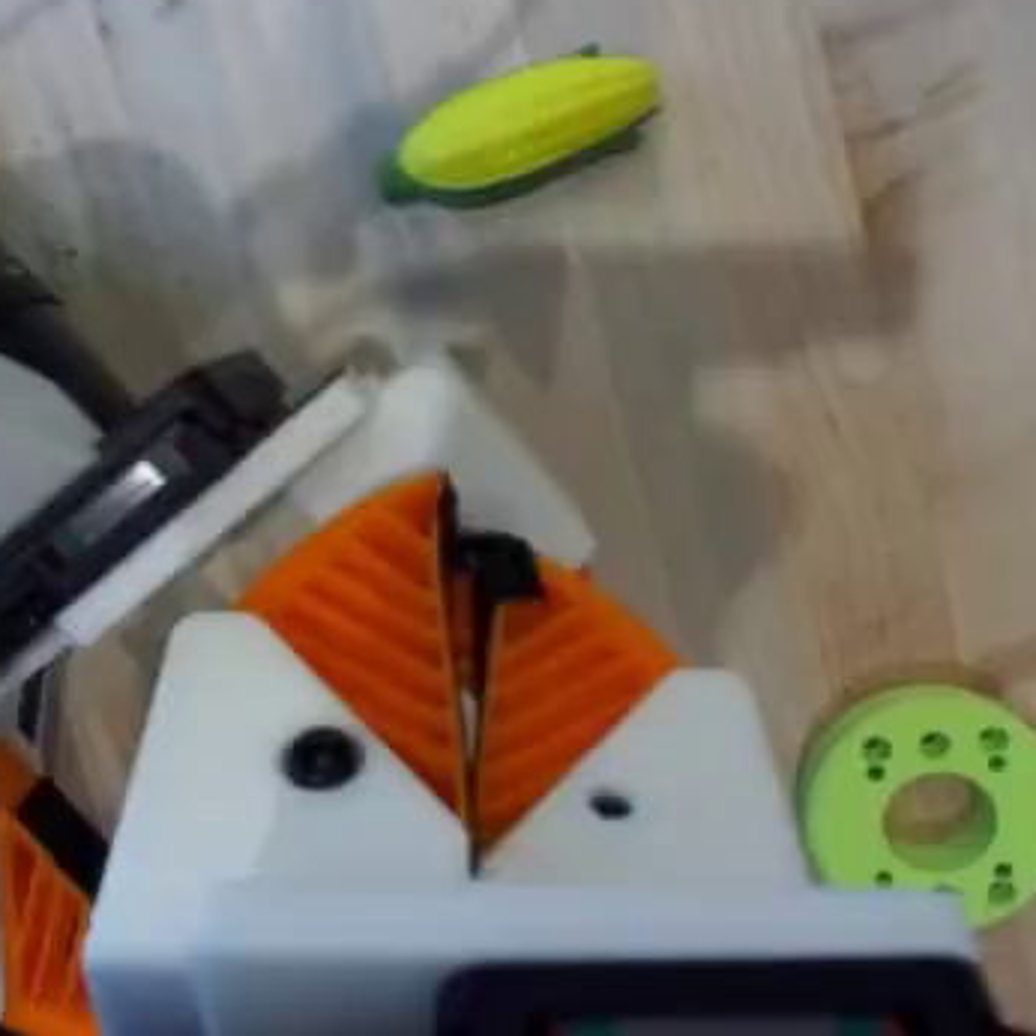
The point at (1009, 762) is 0.8 inches above the tabletop.
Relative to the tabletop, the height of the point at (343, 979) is 12.1 inches.
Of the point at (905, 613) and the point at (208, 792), the point at (208, 792) is higher.
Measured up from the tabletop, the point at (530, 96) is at 1.1 inches.
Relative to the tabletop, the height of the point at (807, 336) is 0.0 inches.
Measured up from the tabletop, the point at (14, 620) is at 7.6 inches.
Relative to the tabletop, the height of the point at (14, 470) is 7.8 inches.
